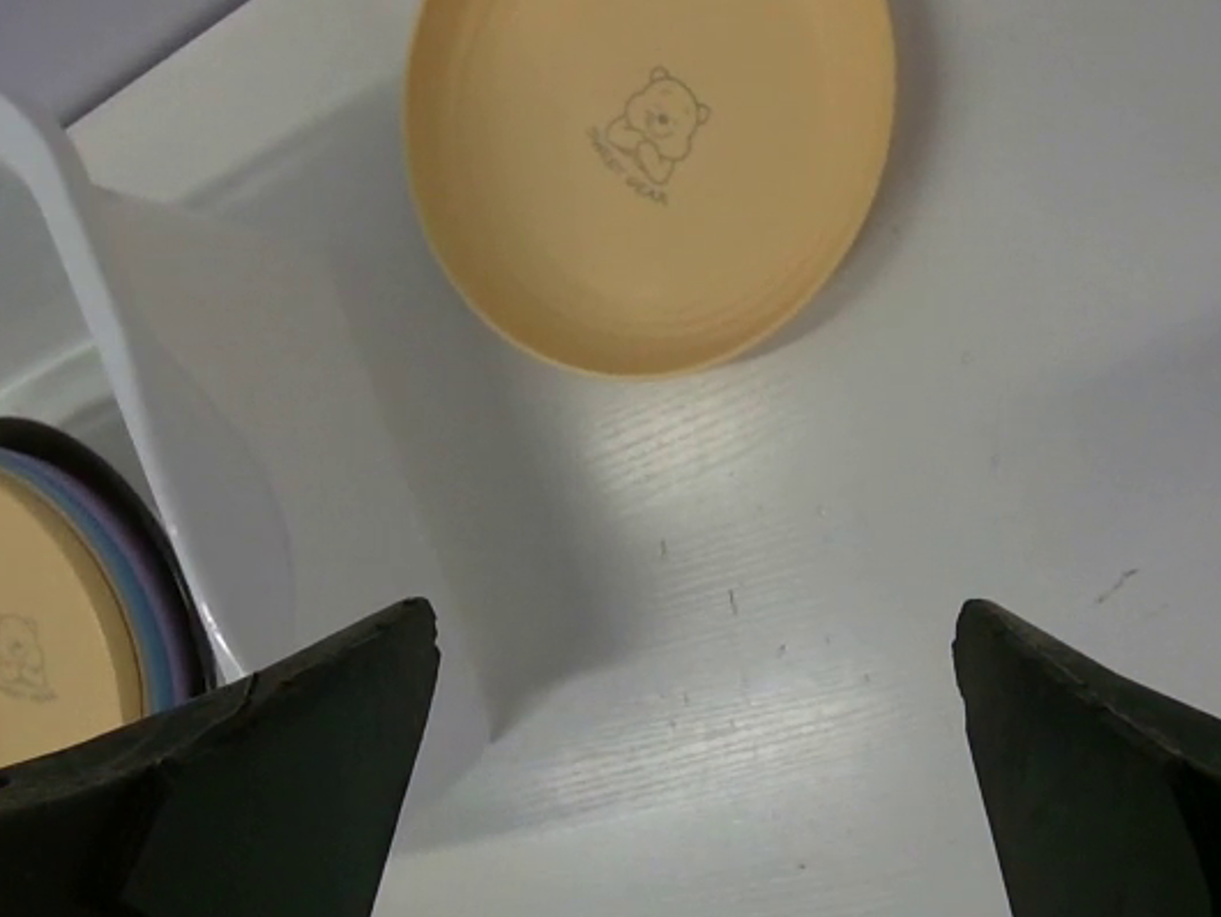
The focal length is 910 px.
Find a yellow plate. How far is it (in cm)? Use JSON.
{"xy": [650, 137], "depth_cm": 35.7}
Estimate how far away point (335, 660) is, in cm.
11.4
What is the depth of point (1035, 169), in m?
0.32
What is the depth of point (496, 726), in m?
0.43
